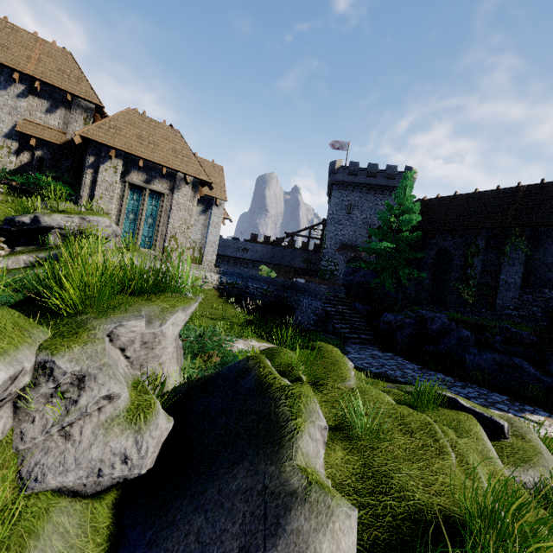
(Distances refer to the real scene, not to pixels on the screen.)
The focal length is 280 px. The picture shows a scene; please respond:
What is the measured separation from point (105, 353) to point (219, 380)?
1.26 metres

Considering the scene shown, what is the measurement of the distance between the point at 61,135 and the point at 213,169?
974cm

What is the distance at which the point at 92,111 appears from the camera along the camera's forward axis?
1644cm

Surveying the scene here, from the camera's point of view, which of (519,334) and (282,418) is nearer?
(282,418)

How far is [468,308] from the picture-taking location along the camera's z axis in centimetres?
1766

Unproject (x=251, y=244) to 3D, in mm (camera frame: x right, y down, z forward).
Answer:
(-3780, -4841, 42438)

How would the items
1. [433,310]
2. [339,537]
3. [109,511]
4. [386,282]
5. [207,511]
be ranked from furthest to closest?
[386,282], [433,310], [109,511], [207,511], [339,537]

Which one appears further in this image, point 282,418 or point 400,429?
point 400,429

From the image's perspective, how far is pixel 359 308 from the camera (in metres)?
17.0

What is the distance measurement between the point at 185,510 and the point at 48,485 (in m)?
1.08

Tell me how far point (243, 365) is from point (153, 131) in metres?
18.1

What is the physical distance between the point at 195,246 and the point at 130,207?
5.88 m

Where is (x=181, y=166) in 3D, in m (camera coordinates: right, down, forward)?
(-5.77, -6.66, 16.72)

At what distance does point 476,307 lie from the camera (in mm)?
17422

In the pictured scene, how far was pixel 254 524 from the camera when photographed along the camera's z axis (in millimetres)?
1879

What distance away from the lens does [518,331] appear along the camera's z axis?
10.5 m

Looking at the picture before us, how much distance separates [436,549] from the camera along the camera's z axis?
2.45 meters

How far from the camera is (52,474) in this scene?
218 cm

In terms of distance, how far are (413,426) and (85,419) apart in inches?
161

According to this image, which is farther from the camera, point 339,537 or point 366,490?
point 366,490

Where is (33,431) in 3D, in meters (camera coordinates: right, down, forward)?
(-2.01, 1.28, 2.28)

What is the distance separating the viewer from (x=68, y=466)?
2.23 m

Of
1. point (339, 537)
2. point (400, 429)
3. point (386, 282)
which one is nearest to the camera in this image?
point (339, 537)
